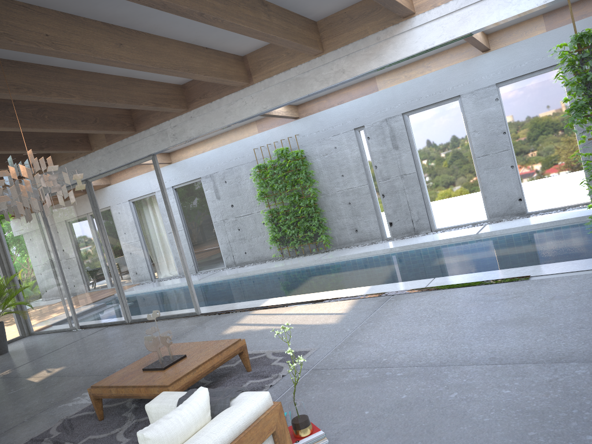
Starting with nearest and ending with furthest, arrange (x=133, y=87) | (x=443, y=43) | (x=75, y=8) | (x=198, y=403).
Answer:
(x=198, y=403) → (x=75, y=8) → (x=443, y=43) → (x=133, y=87)

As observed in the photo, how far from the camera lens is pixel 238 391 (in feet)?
10.4

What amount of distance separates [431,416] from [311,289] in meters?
5.19

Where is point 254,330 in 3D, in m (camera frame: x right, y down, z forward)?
(-0.54, 1.40, 6.60)

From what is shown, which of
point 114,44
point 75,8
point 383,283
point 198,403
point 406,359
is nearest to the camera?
point 198,403

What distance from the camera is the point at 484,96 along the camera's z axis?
943 centimetres

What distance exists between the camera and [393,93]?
10282 mm

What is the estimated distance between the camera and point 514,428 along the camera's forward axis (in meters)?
2.93

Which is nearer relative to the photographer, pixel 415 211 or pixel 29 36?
pixel 29 36

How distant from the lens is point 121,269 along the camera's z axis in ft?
30.6

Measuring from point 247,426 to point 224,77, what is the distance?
468 centimetres

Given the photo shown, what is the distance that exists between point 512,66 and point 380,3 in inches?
198

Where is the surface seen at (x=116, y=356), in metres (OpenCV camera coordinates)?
(-2.50, 1.88, 7.15)

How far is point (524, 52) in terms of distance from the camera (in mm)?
8949

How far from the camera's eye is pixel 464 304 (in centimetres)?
536

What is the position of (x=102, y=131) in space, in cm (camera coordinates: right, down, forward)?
(-290, -135, 767)

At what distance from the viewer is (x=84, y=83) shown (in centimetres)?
612

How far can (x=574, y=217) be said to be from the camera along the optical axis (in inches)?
323

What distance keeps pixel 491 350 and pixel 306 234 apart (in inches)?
309

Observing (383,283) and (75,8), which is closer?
(75,8)

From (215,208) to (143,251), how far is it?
4511 mm

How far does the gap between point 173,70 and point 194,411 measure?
4071 millimetres

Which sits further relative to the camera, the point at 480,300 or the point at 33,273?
the point at 33,273
